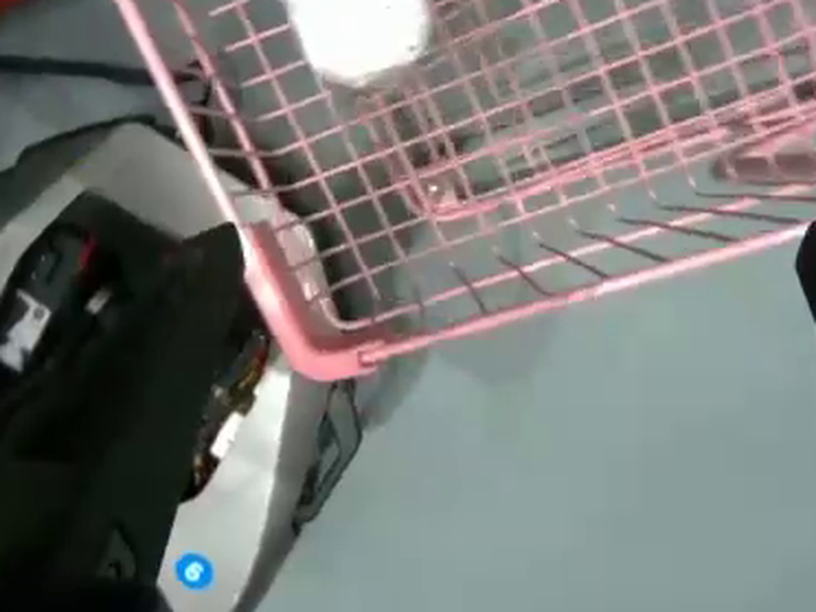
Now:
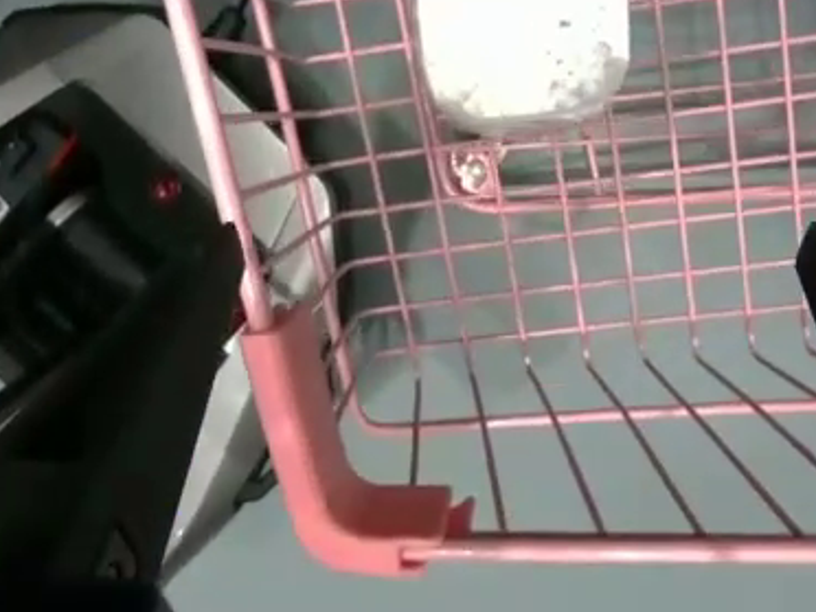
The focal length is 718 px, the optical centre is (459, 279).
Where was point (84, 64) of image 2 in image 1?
[89, 176]
